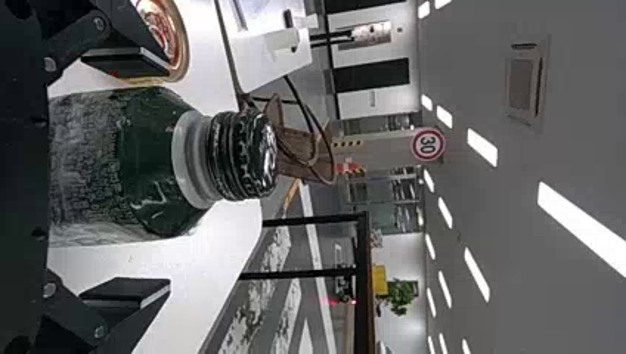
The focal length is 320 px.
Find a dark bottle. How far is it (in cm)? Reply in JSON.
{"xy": [151, 160], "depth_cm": 11.4}
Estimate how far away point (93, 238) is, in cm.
12.8
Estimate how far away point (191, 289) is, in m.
0.302
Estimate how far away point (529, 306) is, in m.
3.720
